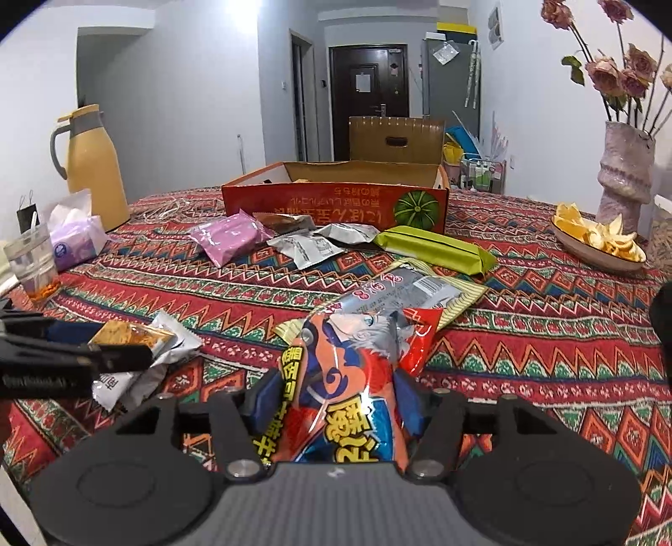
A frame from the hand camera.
the spot at (163, 158) depth:
2848 mm
the spot at (355, 451) depth:
110 mm
the spot at (490, 248) depth:
370 mm
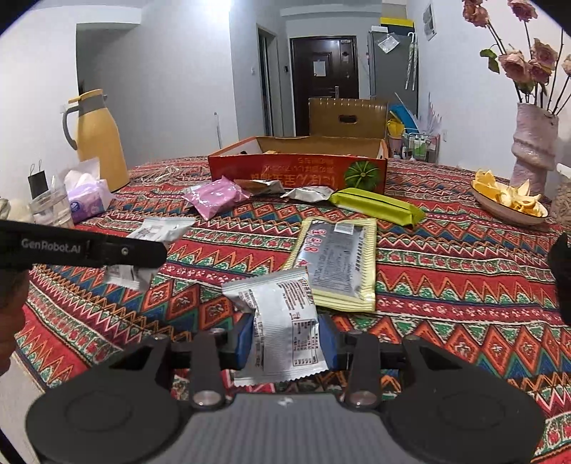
the spot at (414, 343) depth:
84 mm
the spot at (388, 89) depth:
2372 mm
the spot at (451, 80) depth:
1200 mm
